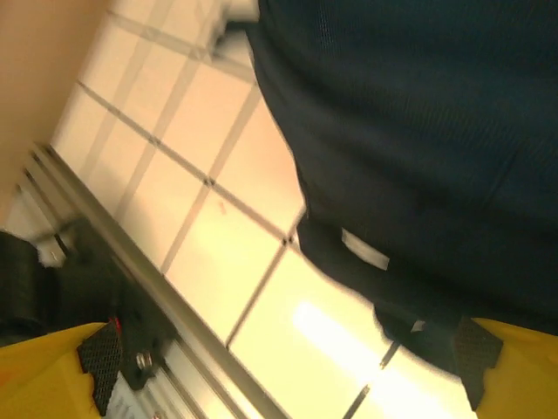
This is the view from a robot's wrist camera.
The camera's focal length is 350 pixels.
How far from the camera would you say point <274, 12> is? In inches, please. Approximately 5.6 inches
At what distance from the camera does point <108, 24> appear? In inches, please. Approximately 18.1 inches
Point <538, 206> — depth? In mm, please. Approximately 104 millimetres
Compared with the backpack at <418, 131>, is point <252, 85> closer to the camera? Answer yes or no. No
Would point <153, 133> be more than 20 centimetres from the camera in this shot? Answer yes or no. Yes
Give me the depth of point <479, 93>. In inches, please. Approximately 4.0 inches
